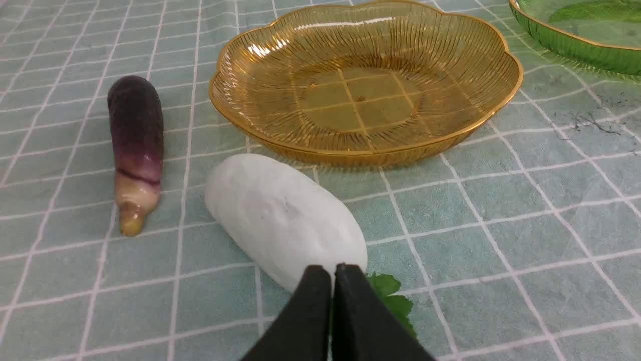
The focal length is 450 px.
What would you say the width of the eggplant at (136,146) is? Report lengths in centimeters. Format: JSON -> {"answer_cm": 3}
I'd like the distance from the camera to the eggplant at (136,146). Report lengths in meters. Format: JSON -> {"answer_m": 0.32}
